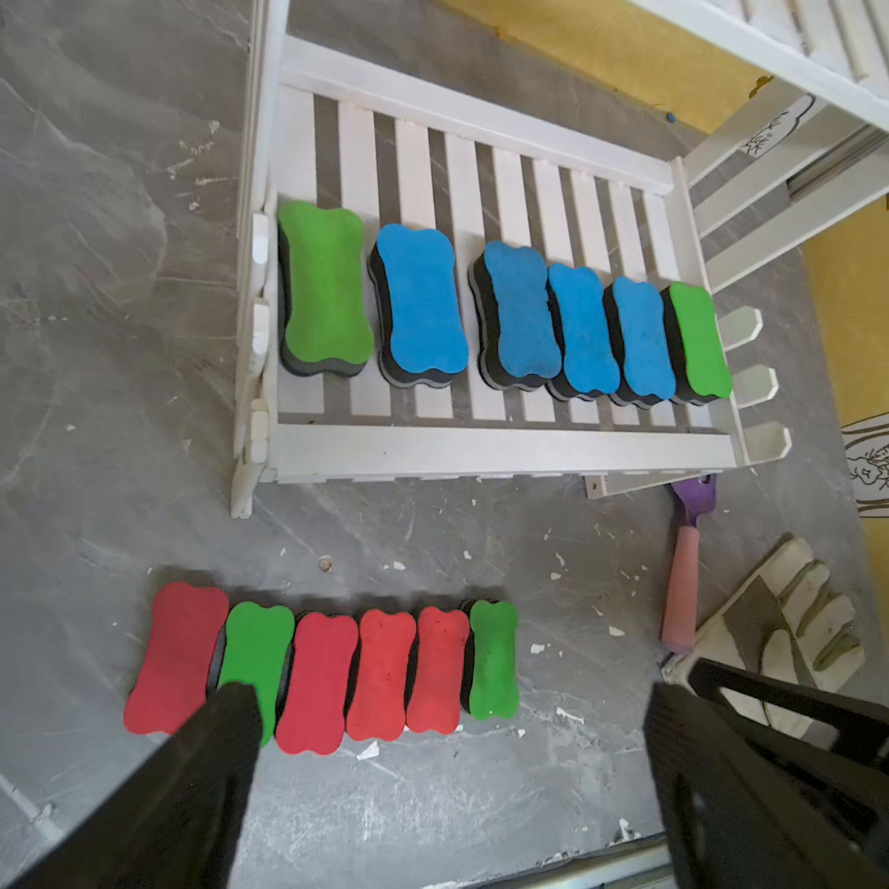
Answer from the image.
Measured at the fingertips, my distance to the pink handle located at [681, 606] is 399 mm.
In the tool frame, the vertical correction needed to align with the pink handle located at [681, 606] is 230 mm down.
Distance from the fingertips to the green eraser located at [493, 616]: 269 mm.
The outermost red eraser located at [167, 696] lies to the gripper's left.
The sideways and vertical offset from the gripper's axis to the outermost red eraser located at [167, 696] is 149 mm to the left and 152 mm down.
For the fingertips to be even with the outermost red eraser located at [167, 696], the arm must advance 115 mm.
